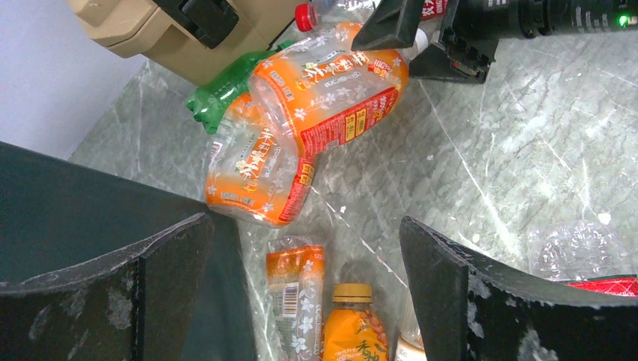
[request] Does the green bottle have to shift right or left so it's in the horizontal middle of the photo?
[reply] right
[request] To end up at the yellow cap near column 350, row 292, should the green bottle be nudged left or right?
[reply] right
